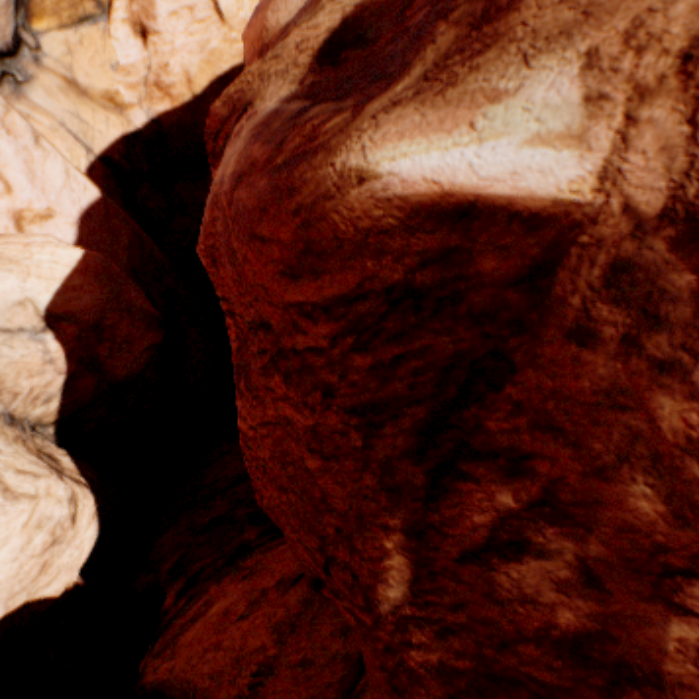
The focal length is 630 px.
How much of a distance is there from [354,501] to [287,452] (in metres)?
1.39

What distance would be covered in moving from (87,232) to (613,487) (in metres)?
14.5

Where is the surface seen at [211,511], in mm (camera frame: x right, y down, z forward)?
(-3594, 4210, 15496)

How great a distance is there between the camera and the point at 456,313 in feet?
16.6

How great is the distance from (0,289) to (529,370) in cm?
930

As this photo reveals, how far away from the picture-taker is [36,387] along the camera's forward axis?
442 inches

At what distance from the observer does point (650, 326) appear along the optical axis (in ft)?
13.2

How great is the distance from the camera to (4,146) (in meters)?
14.6

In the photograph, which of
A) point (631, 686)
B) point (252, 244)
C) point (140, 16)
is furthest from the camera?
point (140, 16)

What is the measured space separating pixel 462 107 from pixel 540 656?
4191mm

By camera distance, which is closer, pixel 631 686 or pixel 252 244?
pixel 631 686

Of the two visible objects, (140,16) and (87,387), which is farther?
(140,16)

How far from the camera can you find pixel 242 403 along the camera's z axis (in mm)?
8314

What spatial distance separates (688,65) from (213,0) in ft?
75.8

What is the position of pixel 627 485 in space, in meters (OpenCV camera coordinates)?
(1.70, 0.88, 4.16)

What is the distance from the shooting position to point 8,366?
34.3 feet

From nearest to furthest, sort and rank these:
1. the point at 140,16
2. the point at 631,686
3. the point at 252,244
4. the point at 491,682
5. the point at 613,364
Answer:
the point at 613,364 < the point at 631,686 < the point at 491,682 < the point at 252,244 < the point at 140,16

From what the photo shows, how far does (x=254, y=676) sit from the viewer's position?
38.3 ft

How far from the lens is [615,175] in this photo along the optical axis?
422 centimetres

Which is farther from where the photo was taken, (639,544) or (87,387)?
(87,387)

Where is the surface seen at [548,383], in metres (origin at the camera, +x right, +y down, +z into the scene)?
(1.29, 0.26, 4.42)

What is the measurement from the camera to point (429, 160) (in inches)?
189

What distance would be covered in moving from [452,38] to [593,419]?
10.9 feet
